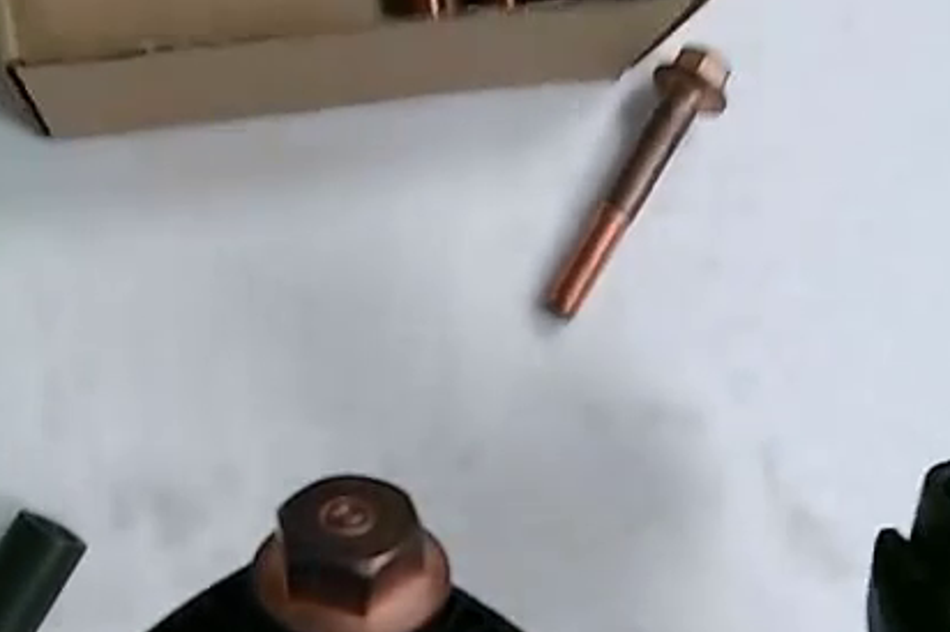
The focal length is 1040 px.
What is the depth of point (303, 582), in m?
0.115
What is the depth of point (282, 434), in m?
0.262
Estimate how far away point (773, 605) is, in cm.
28.1
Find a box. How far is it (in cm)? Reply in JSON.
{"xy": [351, 49], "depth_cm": 22.1}
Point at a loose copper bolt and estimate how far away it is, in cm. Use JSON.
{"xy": [637, 185], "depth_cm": 26.5}
